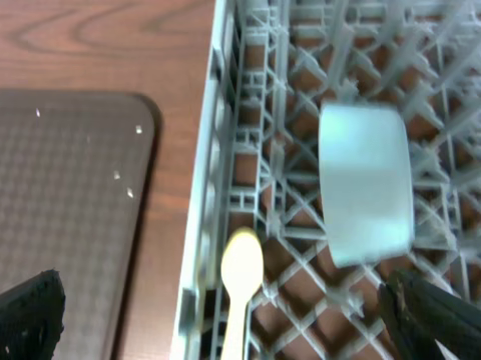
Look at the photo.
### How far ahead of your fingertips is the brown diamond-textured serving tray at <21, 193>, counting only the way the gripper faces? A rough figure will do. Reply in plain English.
The gripper's remaining advance to be level with the brown diamond-textured serving tray at <21, 193> is 25 cm.

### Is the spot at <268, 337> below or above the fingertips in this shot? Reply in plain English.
The spot at <268, 337> appears below the fingertips in the shot.

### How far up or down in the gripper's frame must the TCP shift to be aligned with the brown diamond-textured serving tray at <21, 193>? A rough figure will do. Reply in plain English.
The TCP, moving up or down in the gripper's frame to center on the brown diamond-textured serving tray at <21, 193>, needs to go 10 cm down.

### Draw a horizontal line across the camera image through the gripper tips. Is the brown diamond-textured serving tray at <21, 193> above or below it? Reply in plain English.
In the camera image, the brown diamond-textured serving tray at <21, 193> is above the gripper tips.

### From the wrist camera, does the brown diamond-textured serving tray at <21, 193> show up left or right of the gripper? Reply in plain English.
The lateral correction needed for the brown diamond-textured serving tray at <21, 193> is to the left.

